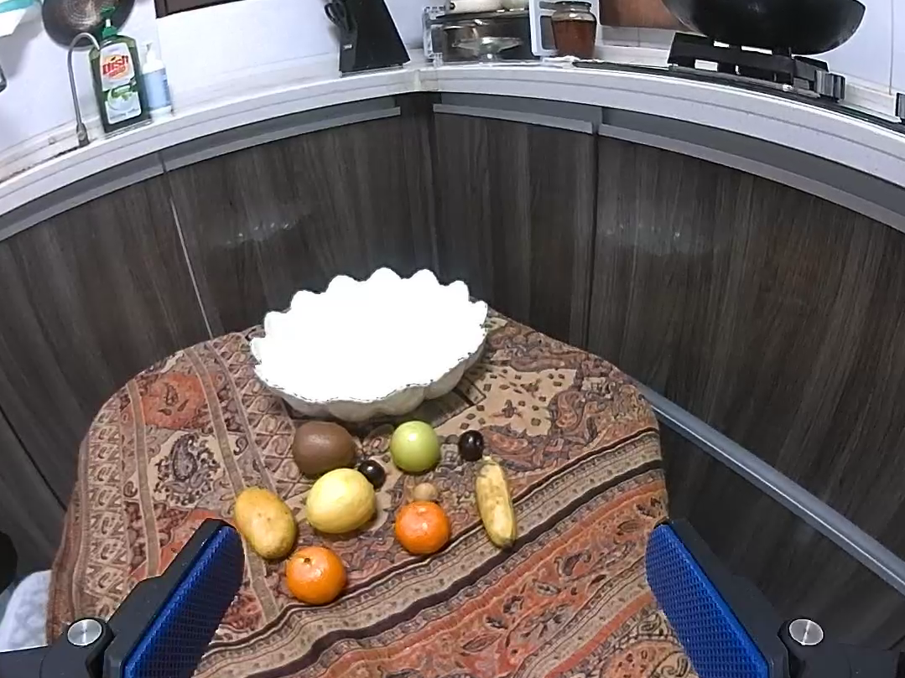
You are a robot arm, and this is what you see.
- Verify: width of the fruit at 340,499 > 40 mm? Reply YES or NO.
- YES
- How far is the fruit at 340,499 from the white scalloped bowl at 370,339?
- roughly 307 mm
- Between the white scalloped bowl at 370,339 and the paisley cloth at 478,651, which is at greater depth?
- the white scalloped bowl
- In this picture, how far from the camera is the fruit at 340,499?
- roughly 419 mm
